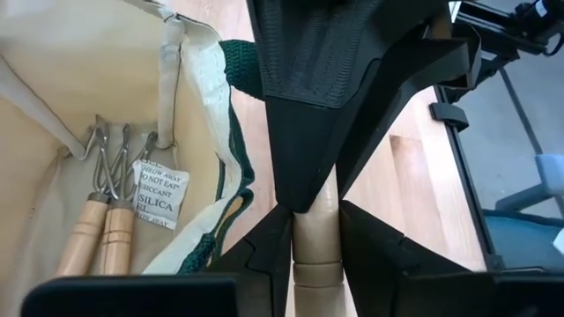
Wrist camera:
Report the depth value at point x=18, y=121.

Around 16.3 centimetres.

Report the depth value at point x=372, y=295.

Around 7.3 centimetres.

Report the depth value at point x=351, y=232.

Around 8.6 centimetres.

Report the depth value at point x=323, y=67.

Around 8.0 centimetres.

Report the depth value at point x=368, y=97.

Around 10.7 centimetres.

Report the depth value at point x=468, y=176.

Around 34.4 centimetres.

